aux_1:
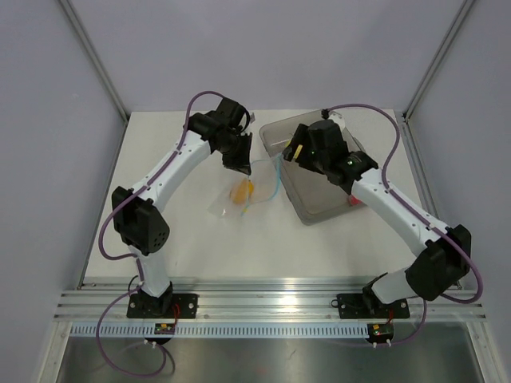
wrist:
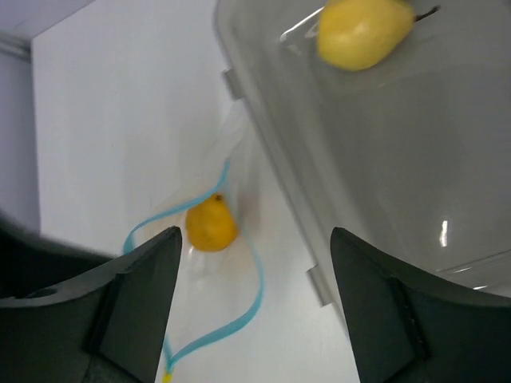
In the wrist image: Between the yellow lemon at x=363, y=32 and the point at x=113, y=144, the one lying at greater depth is the point at x=113, y=144.
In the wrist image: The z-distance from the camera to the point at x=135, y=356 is 9.5 cm.
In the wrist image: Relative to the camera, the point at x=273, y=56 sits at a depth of 39.7 cm.
